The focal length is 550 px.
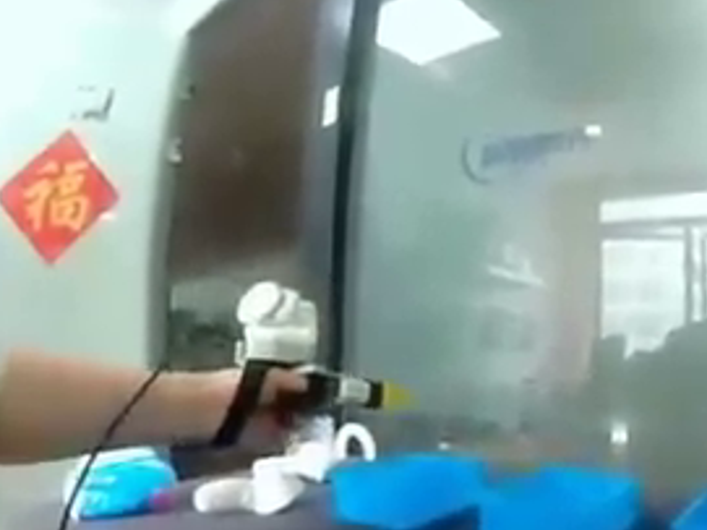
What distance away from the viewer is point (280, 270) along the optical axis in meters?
1.425

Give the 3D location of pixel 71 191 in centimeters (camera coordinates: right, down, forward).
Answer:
(-95.7, -30.2, 170.4)

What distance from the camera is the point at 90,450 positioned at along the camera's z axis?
15.60 inches

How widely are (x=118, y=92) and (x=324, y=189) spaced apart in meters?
1.166

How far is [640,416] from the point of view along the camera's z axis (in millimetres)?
661

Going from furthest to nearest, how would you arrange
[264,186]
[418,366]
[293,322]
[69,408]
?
[264,186] > [418,366] > [293,322] > [69,408]

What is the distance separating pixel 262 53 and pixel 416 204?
3.096 ft

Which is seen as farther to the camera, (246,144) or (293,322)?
(246,144)

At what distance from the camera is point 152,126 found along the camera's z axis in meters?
1.897

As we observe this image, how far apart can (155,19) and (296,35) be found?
0.792 metres

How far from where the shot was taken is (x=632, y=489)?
45.0 centimetres

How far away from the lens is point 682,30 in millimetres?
689

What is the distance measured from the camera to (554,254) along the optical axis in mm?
797

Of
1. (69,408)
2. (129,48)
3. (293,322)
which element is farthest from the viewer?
(129,48)

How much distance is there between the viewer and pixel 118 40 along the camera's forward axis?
1.835m

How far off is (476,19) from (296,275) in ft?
2.053

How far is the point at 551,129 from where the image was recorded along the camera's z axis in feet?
2.725

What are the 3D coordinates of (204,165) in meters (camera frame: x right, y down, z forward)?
(-0.500, -0.347, 1.796)

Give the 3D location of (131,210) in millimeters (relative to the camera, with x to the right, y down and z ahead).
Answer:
(-773, -227, 1827)

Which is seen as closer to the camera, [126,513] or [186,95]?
[126,513]

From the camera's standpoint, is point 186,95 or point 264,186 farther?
point 186,95

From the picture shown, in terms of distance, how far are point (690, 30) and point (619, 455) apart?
0.660 m

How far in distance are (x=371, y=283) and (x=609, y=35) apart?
24.67 inches
